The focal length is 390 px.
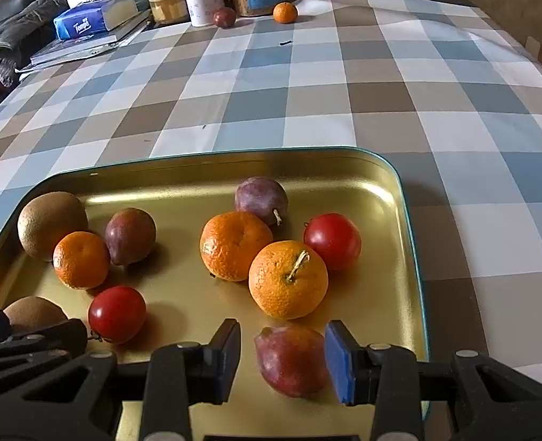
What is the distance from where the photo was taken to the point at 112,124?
0.425 meters

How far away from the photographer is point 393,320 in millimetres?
211

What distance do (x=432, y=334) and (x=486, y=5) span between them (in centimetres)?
185.9

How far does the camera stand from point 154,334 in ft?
0.750

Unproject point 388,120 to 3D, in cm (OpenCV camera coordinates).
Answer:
(10.8, -9.3, 34.8)

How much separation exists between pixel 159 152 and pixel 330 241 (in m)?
0.211

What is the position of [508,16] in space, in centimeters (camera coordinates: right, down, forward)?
(110.7, -97.3, 145.0)

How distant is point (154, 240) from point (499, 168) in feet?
0.894

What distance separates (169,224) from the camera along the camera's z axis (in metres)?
0.290

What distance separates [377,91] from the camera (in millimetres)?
385

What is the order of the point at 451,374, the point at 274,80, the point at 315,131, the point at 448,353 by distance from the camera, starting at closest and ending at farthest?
the point at 451,374
the point at 448,353
the point at 315,131
the point at 274,80

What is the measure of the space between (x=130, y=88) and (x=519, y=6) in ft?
5.992

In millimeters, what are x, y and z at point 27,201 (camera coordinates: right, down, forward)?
(-212, -18, 299)

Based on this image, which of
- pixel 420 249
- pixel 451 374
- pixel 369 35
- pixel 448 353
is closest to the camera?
pixel 451 374

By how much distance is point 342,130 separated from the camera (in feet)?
1.132

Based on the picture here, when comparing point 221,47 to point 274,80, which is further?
point 221,47

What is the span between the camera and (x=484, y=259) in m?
0.229

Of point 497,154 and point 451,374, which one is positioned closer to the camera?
point 451,374

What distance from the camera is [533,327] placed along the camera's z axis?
190 millimetres

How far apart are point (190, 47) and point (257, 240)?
438 mm

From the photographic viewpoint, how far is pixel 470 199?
0.266 metres

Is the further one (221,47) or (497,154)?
(221,47)

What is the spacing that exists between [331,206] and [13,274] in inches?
10.24
